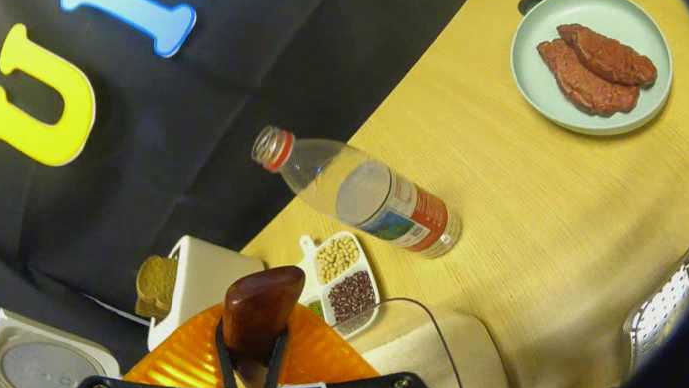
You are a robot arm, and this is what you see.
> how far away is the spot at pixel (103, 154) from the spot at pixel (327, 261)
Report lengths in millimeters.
Close to 533 millimeters.
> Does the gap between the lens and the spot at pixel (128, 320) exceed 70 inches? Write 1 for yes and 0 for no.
0
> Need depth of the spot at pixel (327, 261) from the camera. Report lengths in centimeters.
Roughly 43 centimeters.
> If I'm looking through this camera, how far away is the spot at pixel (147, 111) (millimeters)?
514 millimeters.
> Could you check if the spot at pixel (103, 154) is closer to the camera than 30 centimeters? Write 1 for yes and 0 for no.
0
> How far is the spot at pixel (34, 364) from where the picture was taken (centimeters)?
Approximately 27 centimeters.
